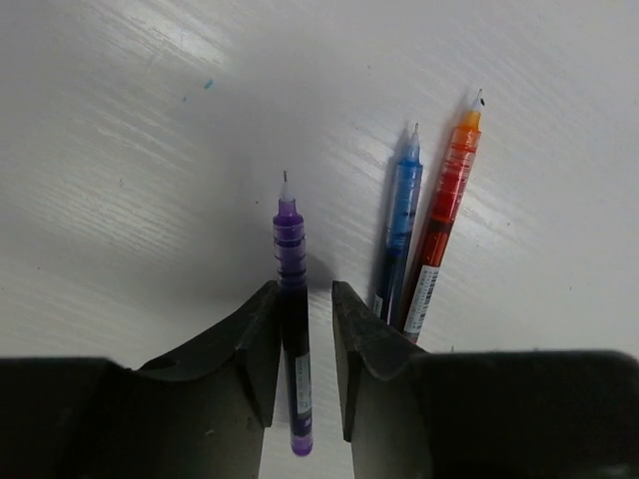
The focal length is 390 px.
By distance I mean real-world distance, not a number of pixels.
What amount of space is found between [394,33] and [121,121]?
0.092 metres

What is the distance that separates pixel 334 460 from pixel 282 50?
179mm

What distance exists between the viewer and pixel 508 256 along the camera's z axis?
16.5cm

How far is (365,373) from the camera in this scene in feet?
0.232

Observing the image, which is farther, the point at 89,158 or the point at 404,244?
the point at 404,244

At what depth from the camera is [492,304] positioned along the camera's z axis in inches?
6.77

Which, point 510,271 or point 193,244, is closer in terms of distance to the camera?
point 193,244

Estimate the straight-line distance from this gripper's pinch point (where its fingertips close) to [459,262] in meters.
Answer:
0.064

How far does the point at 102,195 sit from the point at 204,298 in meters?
0.050

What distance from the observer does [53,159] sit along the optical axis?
4.77 inches

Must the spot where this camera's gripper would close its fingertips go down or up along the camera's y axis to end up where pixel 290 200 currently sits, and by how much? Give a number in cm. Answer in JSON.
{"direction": "up", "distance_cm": 3.1}

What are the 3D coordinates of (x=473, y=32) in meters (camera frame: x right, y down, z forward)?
(0.051, -0.072, 0.131)

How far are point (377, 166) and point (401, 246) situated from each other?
0.031m

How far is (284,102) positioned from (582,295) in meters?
0.160

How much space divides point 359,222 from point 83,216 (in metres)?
0.095

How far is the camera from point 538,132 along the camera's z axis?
148 mm

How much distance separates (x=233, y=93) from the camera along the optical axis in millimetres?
124

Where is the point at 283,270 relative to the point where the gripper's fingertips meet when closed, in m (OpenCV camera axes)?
(-0.007, -0.007, -0.017)

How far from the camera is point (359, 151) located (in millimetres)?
138

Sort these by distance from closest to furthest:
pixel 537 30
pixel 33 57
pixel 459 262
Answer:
pixel 33 57, pixel 537 30, pixel 459 262

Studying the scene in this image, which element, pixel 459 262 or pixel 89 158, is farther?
pixel 459 262

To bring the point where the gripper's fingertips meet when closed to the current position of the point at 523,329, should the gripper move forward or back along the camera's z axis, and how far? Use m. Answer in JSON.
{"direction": "forward", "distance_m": 0.031}

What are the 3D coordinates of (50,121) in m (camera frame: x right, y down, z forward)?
(-0.083, -0.038, 0.118)

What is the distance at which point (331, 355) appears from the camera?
0.165m

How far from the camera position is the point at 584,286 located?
0.178 metres

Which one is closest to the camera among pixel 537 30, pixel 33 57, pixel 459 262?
pixel 33 57

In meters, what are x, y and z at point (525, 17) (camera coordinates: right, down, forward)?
(0.069, -0.078, 0.132)
